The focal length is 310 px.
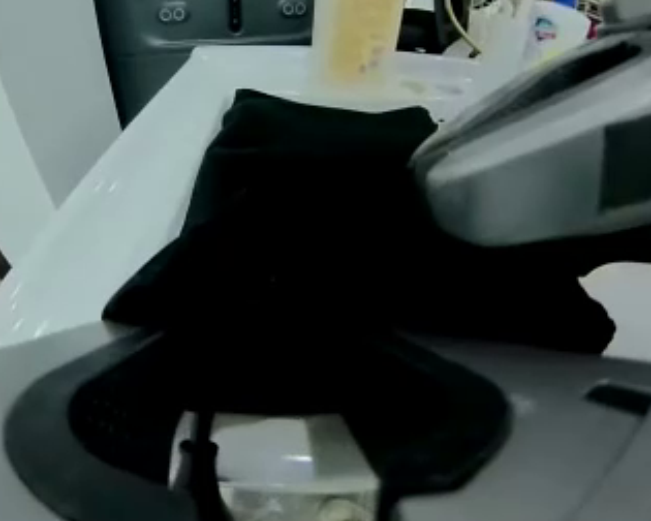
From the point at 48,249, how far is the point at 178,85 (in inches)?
9.71

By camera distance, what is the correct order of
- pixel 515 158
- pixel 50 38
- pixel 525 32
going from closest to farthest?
1. pixel 515 158
2. pixel 50 38
3. pixel 525 32

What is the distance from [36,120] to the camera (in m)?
0.266

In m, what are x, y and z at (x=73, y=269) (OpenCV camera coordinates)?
(-0.129, 0.014, 0.136)

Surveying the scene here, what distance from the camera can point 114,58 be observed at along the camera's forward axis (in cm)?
41.3

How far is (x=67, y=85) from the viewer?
11.99 inches

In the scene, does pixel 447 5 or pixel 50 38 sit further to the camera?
pixel 447 5

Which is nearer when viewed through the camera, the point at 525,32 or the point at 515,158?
the point at 515,158

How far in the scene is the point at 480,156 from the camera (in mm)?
66

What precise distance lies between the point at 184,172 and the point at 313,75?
22.6cm

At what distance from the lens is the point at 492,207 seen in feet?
0.231

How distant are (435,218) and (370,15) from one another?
1.026 ft

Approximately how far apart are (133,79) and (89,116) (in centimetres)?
14.2

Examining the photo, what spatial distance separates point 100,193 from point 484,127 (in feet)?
0.694

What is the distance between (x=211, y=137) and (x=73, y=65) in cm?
31.8

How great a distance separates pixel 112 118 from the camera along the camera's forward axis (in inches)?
17.76

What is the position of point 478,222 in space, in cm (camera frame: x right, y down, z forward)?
(3.7, -0.8, 7.5)

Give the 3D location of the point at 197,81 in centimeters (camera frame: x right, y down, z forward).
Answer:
(-15.1, -20.8, 30.6)

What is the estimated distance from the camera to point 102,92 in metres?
0.395

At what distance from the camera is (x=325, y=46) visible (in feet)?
0.984

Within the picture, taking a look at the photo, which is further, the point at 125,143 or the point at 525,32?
the point at 525,32

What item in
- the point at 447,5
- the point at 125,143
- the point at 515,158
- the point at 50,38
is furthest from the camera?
the point at 447,5

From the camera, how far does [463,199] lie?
0.241 feet
